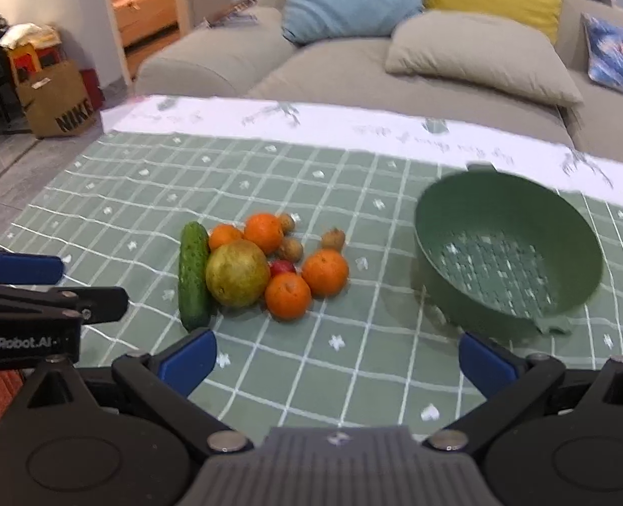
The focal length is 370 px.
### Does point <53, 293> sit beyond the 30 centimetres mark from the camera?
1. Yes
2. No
2.

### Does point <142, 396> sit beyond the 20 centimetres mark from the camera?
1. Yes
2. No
2.

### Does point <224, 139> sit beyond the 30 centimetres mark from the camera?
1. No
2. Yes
2.

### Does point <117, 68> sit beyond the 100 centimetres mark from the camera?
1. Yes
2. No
1.

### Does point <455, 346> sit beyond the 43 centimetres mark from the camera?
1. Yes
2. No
2.

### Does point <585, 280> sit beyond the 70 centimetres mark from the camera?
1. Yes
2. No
2.

